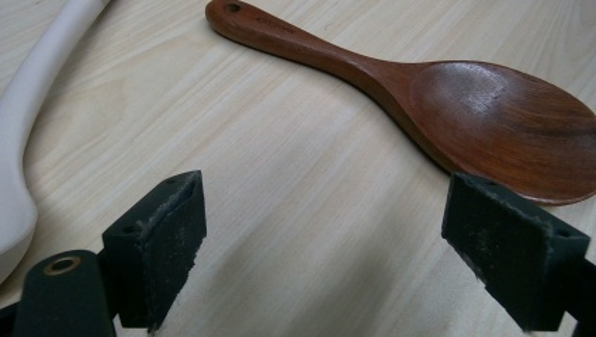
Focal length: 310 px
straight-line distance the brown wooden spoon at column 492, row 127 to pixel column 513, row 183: 0.030 m
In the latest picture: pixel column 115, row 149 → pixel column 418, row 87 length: 0.147 m
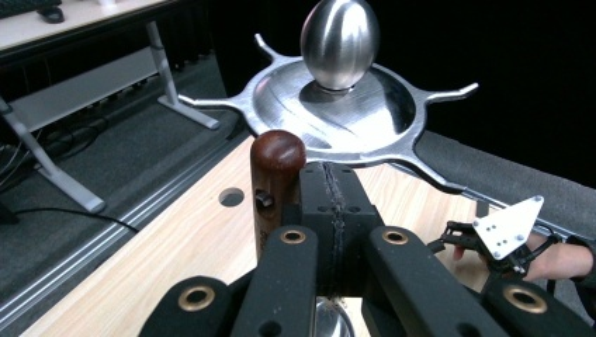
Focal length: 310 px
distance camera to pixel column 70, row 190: 1.411 m
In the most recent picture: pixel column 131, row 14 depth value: 1.022 m
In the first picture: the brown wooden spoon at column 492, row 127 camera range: 0.146 m
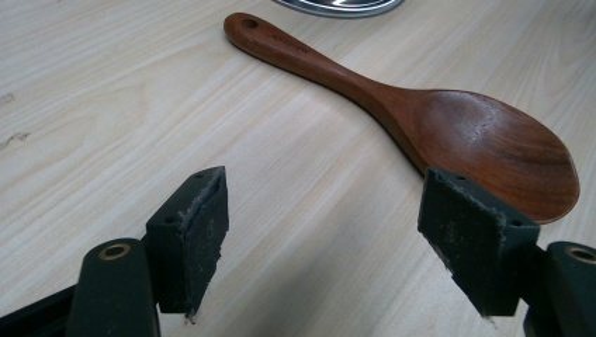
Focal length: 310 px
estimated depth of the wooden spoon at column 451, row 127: 0.168 m
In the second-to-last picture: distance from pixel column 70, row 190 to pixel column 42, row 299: 0.501 m
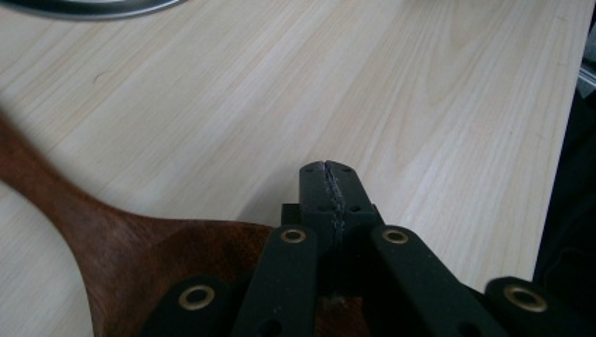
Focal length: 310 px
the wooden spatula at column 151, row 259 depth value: 0.086 m
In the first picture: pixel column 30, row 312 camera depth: 0.049 m
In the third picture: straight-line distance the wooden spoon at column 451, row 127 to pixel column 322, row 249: 0.100 m
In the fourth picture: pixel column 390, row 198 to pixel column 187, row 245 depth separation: 0.041 m
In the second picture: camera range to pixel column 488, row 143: 1.401 m
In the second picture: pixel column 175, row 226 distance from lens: 0.553 m
